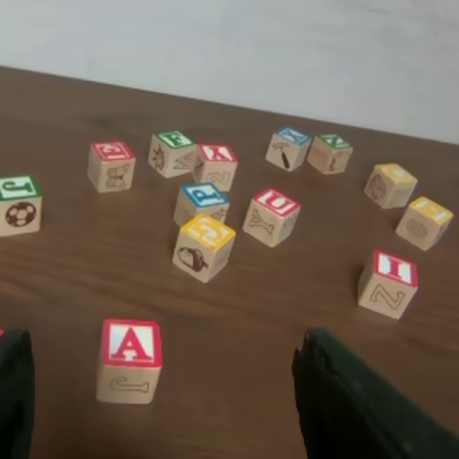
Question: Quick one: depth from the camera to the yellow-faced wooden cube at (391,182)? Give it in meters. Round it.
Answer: 0.47 m

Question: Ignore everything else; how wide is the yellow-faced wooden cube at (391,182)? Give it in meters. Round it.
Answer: 0.04 m

